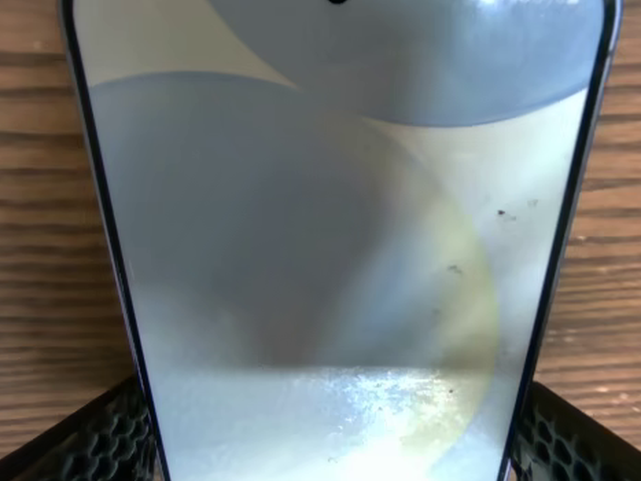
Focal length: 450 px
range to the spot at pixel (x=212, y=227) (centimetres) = 7.3
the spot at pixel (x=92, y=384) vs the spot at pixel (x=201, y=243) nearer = spot at pixel (x=201, y=243)
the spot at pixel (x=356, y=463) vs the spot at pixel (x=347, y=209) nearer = spot at pixel (x=347, y=209)
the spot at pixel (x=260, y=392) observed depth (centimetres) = 8.7
